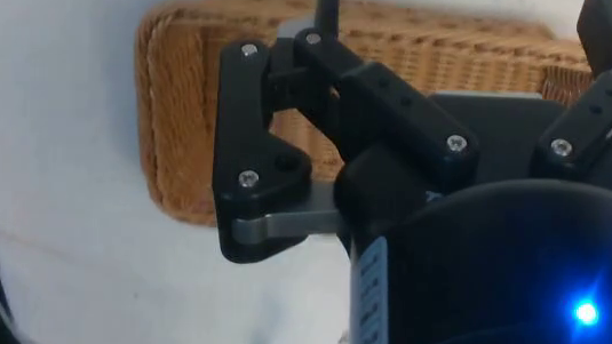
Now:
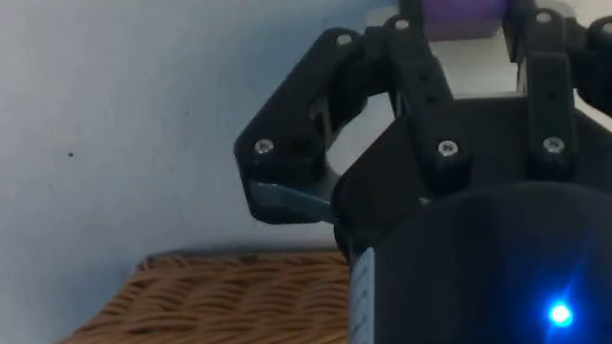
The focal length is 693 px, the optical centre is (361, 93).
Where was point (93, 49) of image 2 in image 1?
out of view
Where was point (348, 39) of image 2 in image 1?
moved
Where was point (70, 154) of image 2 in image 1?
out of view
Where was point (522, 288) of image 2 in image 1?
on the gripper
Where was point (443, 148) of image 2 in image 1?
moved
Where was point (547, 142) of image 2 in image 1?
moved
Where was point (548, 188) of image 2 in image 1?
on the gripper
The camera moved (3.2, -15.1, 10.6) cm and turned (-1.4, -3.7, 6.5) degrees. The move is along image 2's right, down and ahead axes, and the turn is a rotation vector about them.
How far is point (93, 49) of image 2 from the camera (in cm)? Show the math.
Same point in image 1: out of view, so can't triangulate
Depth by eye ≈ 27.2 cm
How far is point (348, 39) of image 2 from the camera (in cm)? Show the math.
Same point in image 1: it moved, so can't triangulate
Depth by eye ≈ 19.0 cm
